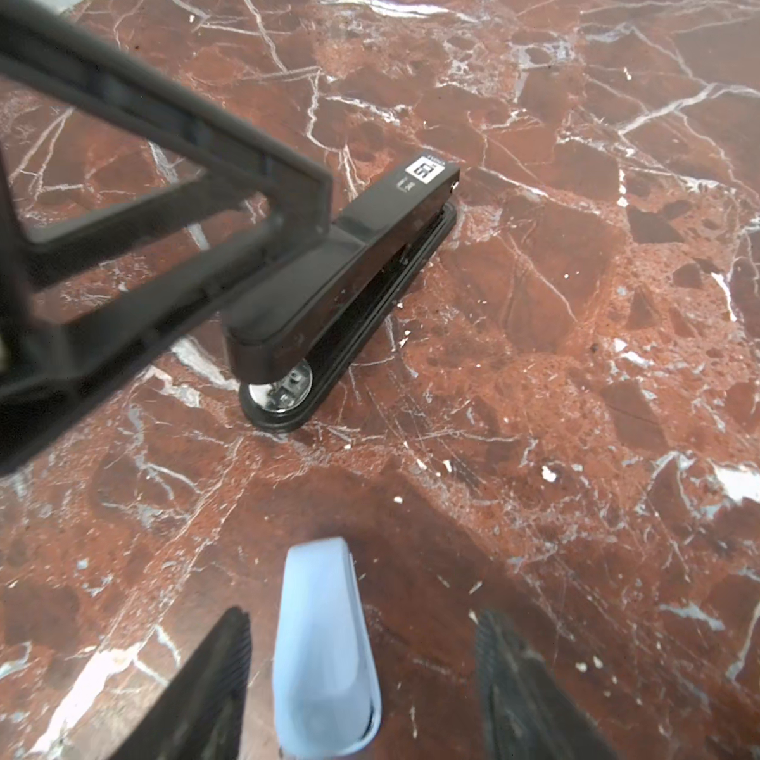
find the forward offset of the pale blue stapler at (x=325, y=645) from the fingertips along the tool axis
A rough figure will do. 2 centimetres
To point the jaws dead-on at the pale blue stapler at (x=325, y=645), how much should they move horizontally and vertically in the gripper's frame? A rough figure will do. left: 1 centimetre; down: 4 centimetres
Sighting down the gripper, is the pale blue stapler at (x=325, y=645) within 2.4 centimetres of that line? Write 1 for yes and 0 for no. 0
